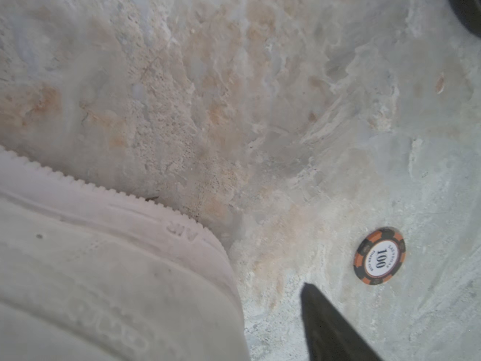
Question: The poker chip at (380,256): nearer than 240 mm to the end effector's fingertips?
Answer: Yes

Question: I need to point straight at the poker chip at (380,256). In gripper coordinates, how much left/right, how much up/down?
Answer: 118 mm to the right, then 52 mm down

